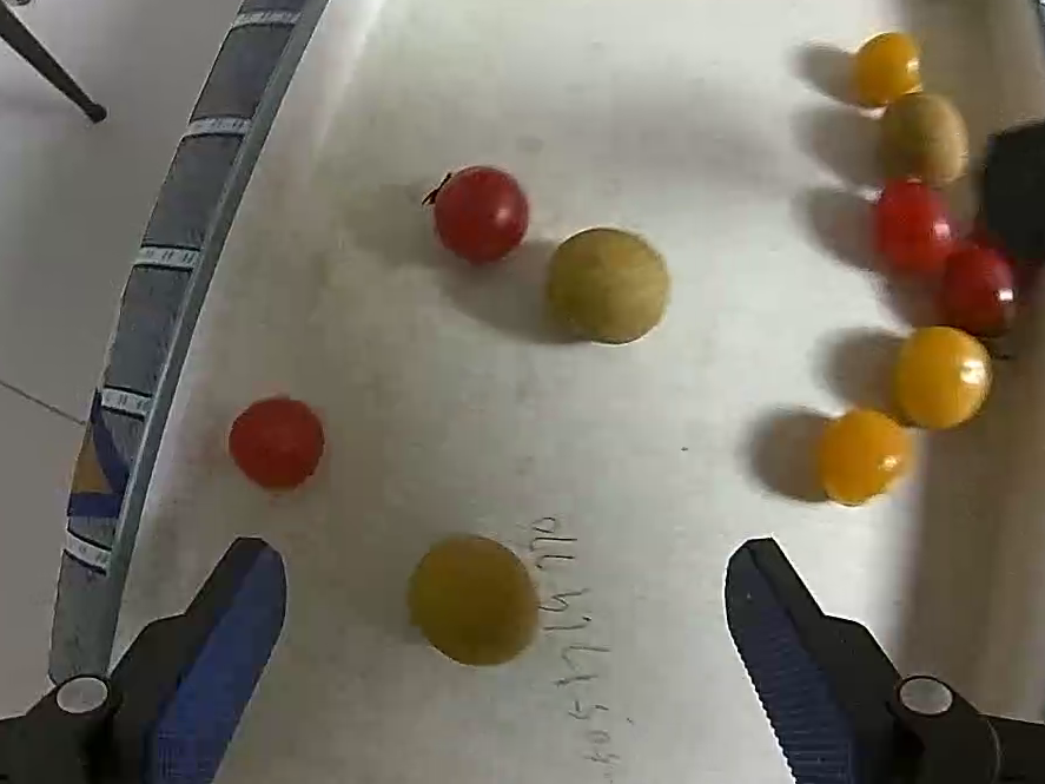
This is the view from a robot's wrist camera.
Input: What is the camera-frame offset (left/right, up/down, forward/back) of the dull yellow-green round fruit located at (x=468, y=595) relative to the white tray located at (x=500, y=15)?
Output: left: 6 mm, then down: 144 mm, then back: 62 mm
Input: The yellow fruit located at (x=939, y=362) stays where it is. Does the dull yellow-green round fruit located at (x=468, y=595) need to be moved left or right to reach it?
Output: right
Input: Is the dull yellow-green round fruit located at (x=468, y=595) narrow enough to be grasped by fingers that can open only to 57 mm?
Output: yes
